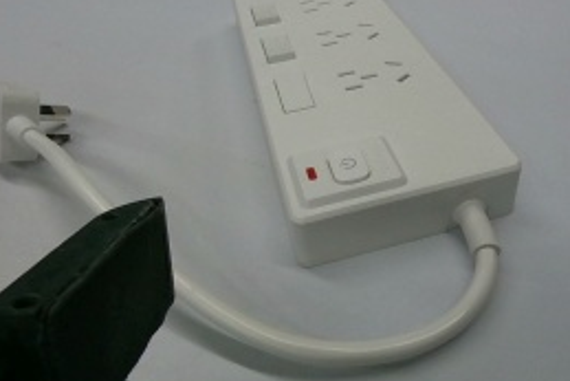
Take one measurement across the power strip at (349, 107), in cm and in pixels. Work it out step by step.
Physical size ≈ 8.5 cm
Opposite edges: (266, 129), (454, 81)
Size in pixels = √((454 - 266)² + (129 - 81)²) = 194 px
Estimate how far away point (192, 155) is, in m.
0.227
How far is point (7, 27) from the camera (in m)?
0.353
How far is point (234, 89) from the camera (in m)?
0.266
